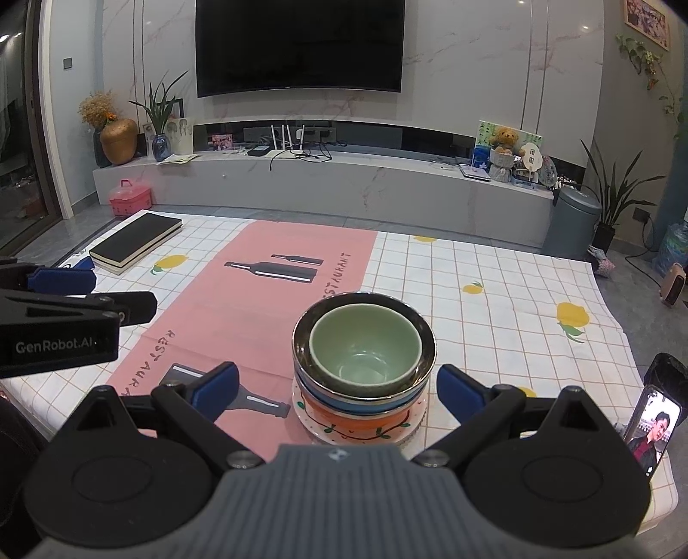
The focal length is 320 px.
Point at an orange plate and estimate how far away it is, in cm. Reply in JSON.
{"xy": [356, 423], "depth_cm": 26.1}
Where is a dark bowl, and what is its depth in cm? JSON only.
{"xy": [426, 339], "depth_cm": 27.8}
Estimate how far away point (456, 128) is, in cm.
151.7
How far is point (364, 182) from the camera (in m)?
1.568
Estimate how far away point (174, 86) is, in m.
1.620
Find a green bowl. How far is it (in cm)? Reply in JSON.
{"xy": [365, 348], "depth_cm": 31.0}
